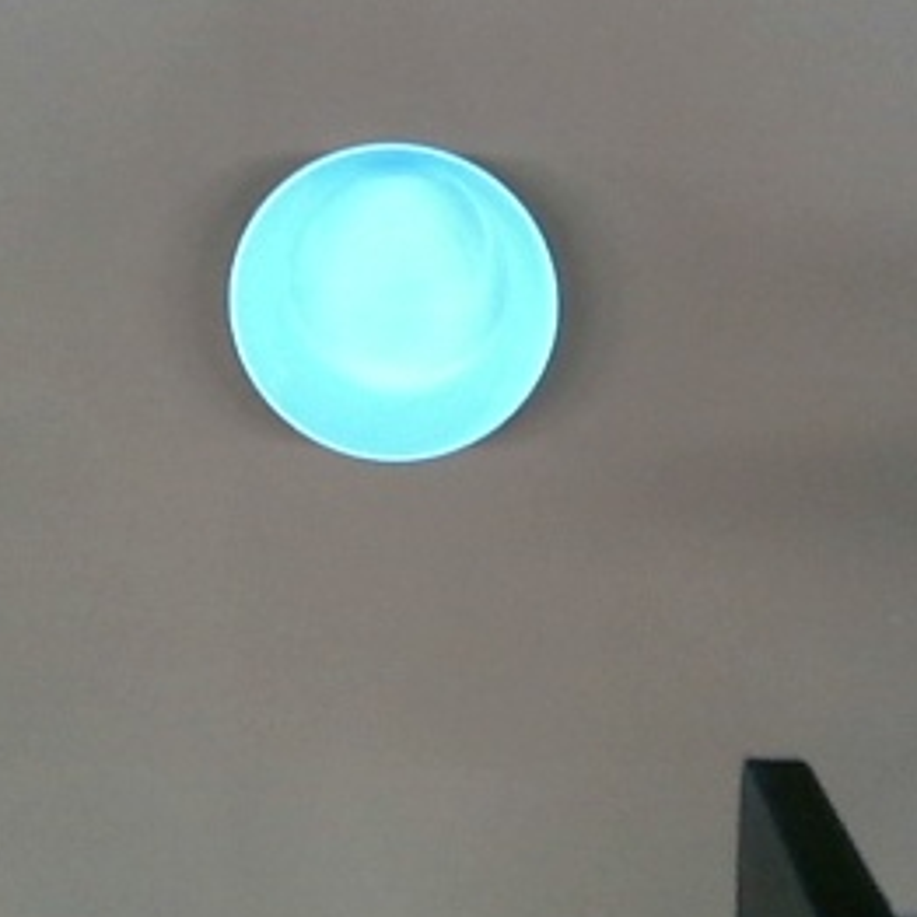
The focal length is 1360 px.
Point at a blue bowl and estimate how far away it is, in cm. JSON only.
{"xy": [390, 271], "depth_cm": 53.6}
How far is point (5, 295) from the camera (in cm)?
54.3
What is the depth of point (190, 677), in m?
0.58
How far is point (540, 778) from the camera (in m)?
0.59
